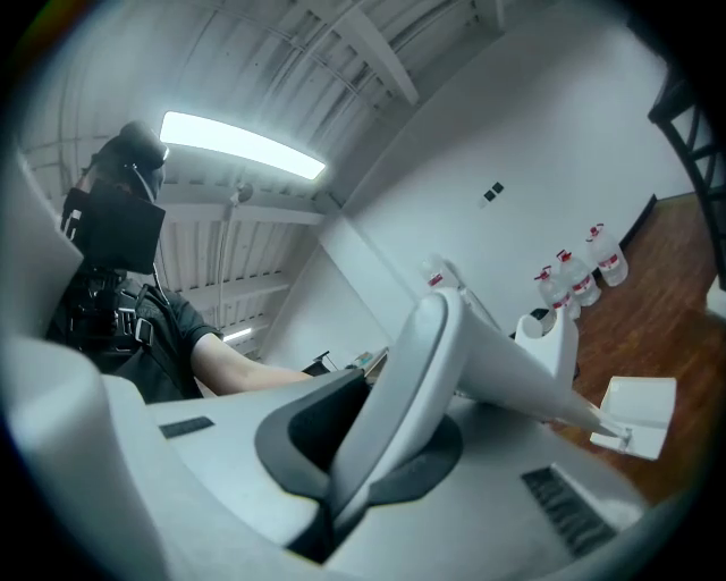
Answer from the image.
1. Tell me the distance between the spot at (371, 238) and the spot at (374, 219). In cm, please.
24.4 cm
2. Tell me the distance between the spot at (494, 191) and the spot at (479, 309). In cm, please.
115.0 cm
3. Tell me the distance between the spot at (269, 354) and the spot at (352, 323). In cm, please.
383.4 cm
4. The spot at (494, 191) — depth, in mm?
I'd estimate 1281 mm.
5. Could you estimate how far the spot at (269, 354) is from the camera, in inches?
186.2 in or so.
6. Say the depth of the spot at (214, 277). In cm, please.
217.7 cm.
